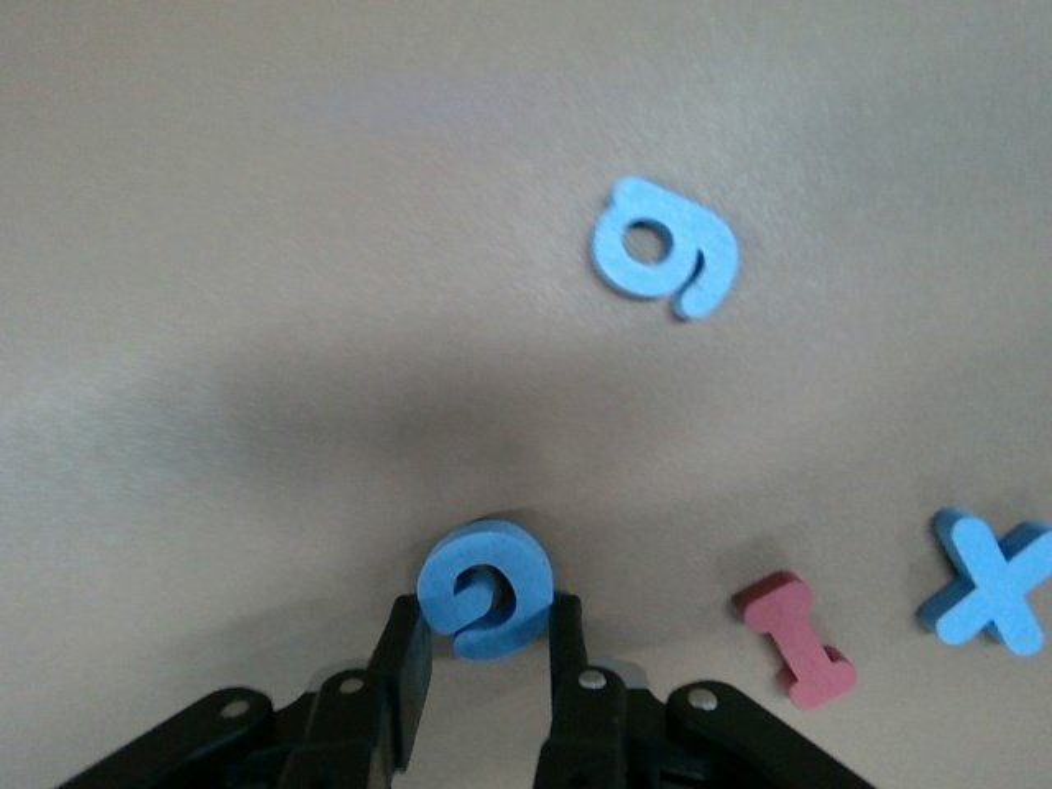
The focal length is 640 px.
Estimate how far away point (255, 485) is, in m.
0.157
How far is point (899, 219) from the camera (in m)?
0.146
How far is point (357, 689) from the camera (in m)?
0.115
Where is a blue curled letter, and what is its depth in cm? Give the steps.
Position in the image: (480, 589)
Edge pixels: (431, 630), (545, 549)
Size in pixels = √((545 - 431)² + (630 - 549)²) = 140 px
Physical size ≈ 3.2 cm
Distance = focal length × physical size / size in pixels = 640 × 3.2 / 140 = 14.6 cm
